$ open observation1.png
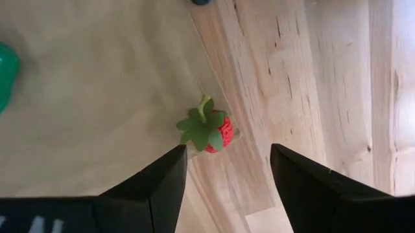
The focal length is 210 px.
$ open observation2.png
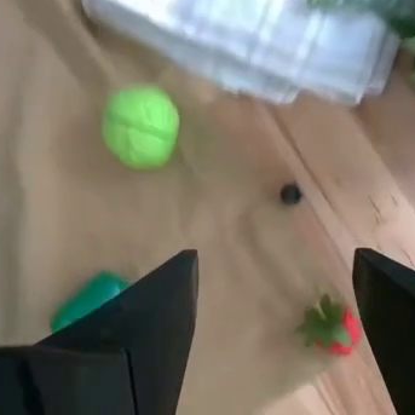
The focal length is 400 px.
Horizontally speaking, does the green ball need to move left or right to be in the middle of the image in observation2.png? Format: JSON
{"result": "right"}
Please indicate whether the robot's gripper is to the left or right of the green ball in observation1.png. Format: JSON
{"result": "right"}
